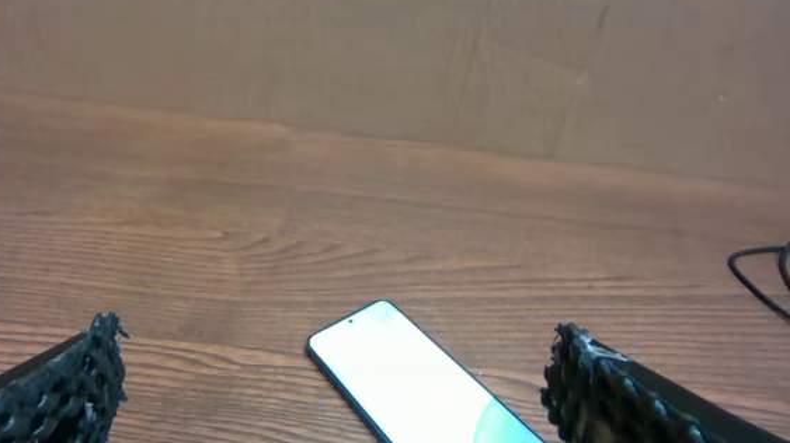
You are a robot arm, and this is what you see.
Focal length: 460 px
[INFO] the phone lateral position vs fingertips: 4.4 cm right.
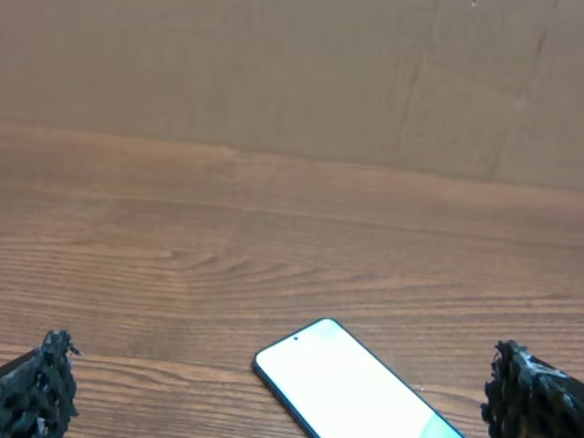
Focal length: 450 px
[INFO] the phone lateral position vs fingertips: 4.4 cm right.
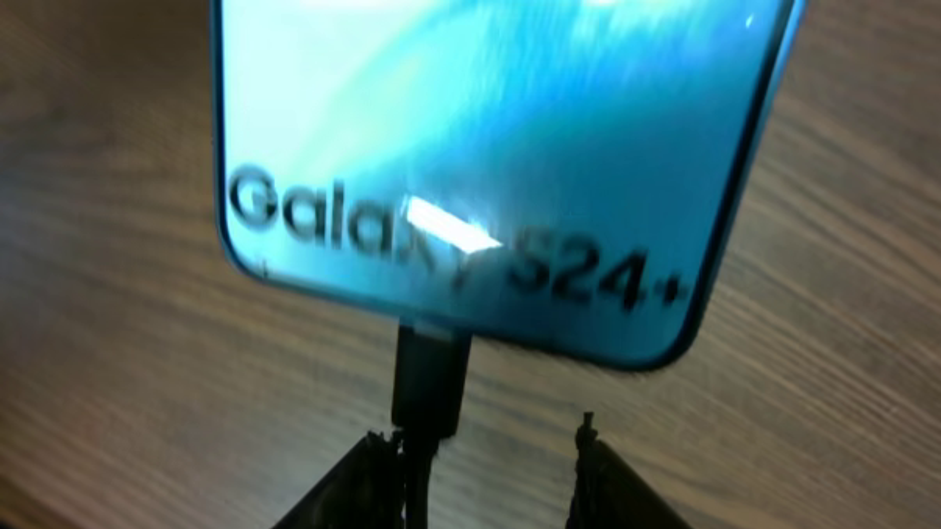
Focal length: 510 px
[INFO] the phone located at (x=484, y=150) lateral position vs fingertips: 0.1 cm left.
